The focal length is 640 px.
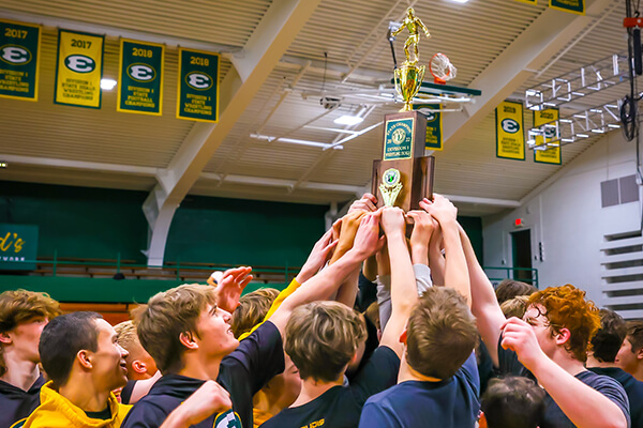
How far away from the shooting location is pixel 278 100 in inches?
538

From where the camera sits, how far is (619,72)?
1158 centimetres

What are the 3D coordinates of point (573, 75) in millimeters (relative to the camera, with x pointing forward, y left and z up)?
(13773, -5417, 2979)

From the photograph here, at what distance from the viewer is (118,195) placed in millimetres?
17234

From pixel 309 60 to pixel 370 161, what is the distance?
15.7 feet

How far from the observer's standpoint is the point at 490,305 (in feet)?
8.67

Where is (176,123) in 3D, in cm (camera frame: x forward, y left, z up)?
(1385, 313, 195)

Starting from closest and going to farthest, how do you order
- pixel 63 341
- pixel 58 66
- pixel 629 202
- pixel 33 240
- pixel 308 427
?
pixel 308 427, pixel 63 341, pixel 58 66, pixel 33 240, pixel 629 202

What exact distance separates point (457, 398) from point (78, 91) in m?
9.67

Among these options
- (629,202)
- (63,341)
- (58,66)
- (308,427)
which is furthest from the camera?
(629,202)

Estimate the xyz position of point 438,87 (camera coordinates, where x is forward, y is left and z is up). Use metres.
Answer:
(12.30, -2.25, 2.44)

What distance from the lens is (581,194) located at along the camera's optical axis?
17.7 metres

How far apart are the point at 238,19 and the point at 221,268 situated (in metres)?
7.86

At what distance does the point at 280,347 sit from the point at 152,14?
962 cm

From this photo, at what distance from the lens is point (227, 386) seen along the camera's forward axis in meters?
2.16

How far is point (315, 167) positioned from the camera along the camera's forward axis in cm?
1648

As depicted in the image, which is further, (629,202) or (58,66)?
(629,202)

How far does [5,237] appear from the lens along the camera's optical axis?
43.7 feet

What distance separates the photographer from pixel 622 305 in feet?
53.4

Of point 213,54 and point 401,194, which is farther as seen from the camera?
point 213,54

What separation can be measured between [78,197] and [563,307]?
16.2 meters

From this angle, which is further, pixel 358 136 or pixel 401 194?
pixel 358 136

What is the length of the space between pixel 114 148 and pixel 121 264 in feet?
9.98
